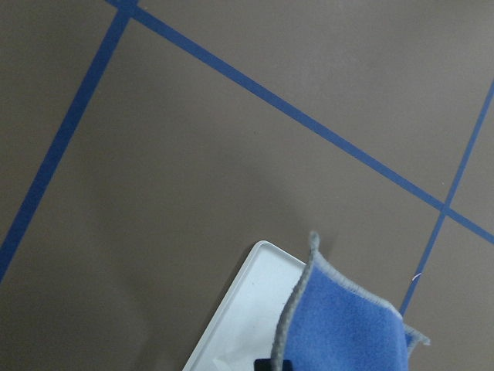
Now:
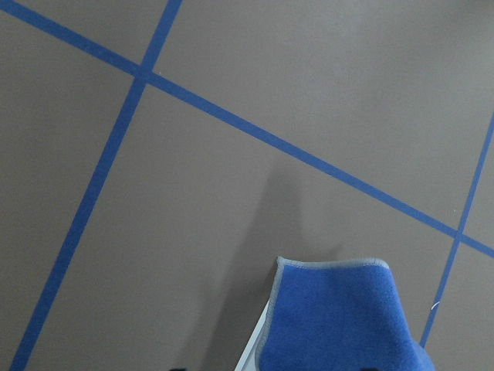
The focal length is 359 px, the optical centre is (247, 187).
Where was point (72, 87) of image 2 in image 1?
[50, 14]
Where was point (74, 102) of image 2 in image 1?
[51, 30]
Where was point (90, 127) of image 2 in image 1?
[68, 59]
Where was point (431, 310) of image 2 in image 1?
[412, 280]
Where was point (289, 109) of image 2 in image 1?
[280, 60]
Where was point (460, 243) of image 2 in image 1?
[446, 216]
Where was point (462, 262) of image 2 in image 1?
[447, 236]
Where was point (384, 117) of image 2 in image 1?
[378, 79]
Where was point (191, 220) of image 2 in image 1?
[170, 167]
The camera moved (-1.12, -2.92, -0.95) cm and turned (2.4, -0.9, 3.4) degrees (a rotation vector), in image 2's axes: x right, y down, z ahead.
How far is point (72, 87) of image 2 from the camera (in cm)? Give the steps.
Same point in image 1: (50, 14)
Lens distortion: small
With the camera's turn undone = (50, 14) rotated by (-2.4, 0.9, -3.4) degrees = (52, 45)
Disparity in y = 45 - 87 = -42 px
Pixels from centre = 45 - 187 = -142 px
Depth = (focal length · move down - pixels from centre · move ahead) / disparity = (359 · (-2.92) - (-142) · (-0.95)) / (-42) = (-1048.28 - 134.9) / (-42) = -1183.18 / (-42) = 28.2 cm
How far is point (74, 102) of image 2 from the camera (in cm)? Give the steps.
Same point in image 1: (51, 30)
Lens distortion: small
With the camera's turn undone = (51, 30) rotated by (-2.4, 0.9, -3.4) degrees = (53, 60)
Disparity in y = 60 - 102 = -42 px
Pixels from centre = 60 - 187 = -127 px
Depth = (focal length · move down - pixels from centre · move ahead) / disparity = (359 · (-2.92) - (-127) · (-0.95)) / (-42) = (-1048.28 - 120.65) / (-42) = -1168.93 / (-42) = 27.8 cm
